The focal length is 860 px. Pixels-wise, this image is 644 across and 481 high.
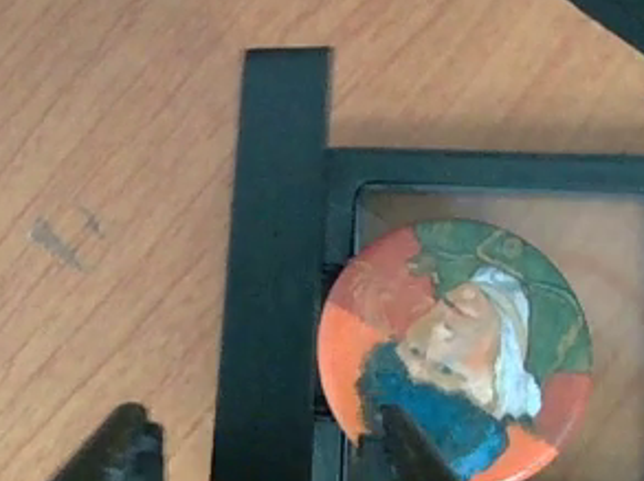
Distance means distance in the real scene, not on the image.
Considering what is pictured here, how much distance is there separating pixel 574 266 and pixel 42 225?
0.341ft

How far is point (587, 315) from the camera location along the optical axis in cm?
15.9

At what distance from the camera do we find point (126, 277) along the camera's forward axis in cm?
17.1

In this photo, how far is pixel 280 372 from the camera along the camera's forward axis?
91mm

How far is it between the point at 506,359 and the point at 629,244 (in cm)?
3.4

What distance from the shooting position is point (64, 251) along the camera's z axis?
0.567 feet

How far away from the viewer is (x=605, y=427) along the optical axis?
0.515 feet

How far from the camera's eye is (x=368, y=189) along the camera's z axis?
158 mm

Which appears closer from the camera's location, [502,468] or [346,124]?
[502,468]

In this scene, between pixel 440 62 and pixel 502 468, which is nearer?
pixel 502 468

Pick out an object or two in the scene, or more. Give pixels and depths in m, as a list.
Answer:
- brooch [460,356]: 0.146 m

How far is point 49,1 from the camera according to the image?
0.178 meters

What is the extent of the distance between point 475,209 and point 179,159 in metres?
0.059

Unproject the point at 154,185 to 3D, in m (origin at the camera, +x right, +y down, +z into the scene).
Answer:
(-0.034, -0.011, 0.172)

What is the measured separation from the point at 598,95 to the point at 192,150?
78 mm

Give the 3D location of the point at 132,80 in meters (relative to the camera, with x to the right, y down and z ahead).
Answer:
(-0.039, -0.033, 0.174)

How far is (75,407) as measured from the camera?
0.170 meters

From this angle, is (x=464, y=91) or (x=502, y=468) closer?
(x=502, y=468)
